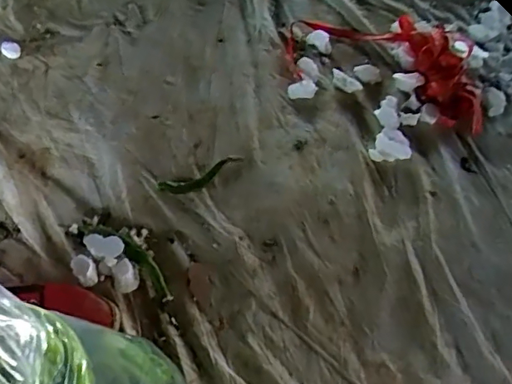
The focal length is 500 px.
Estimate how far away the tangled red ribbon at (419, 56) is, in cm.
91.0
